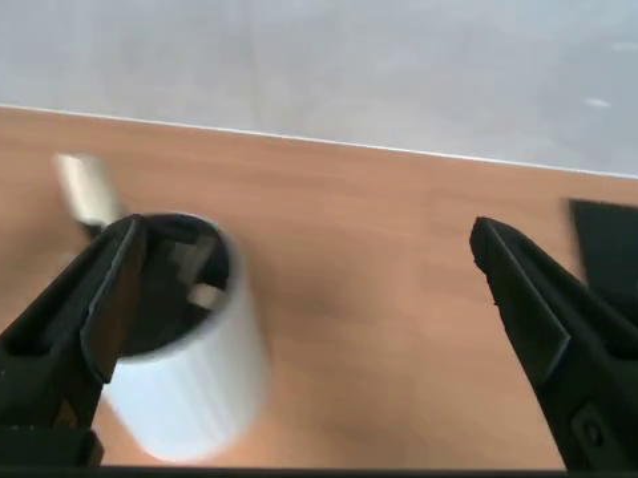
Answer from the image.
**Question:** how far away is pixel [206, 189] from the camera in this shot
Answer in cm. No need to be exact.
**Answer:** 74 cm or so.

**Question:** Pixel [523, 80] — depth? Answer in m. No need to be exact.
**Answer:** 0.62 m or so.

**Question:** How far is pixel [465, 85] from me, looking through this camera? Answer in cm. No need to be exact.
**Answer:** About 64 cm from the camera.

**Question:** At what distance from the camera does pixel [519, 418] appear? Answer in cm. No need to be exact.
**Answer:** Around 46 cm.

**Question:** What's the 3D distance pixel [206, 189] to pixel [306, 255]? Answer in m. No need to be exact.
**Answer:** Somewhere around 0.24 m.

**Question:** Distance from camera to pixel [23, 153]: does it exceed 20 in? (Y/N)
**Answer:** Y

